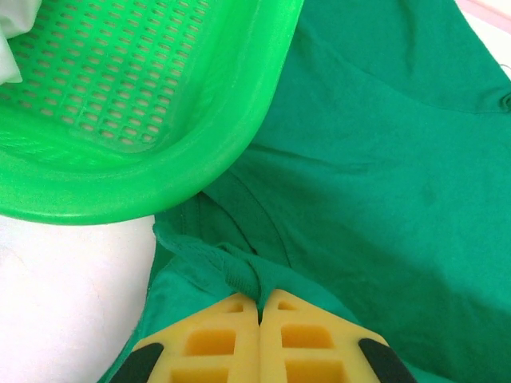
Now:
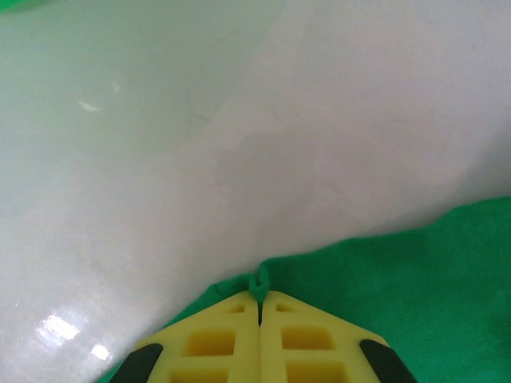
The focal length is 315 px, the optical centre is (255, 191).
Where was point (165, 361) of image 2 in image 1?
on the gripper
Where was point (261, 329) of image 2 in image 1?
on the gripper
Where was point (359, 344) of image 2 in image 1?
on the gripper
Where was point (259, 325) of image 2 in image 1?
on the gripper
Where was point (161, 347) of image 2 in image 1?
on the gripper
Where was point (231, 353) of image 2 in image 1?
on the gripper
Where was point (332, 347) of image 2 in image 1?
on the gripper
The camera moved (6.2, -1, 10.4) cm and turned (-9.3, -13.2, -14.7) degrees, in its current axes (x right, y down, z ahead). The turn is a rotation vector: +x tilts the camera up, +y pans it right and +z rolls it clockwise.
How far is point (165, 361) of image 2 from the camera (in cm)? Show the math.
In image 1: it moves with the camera, so can't triangulate
Depth ≈ 5.7 cm
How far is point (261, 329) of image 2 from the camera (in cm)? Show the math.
In image 1: it moves with the camera, so can't triangulate
Depth ≈ 6.9 cm
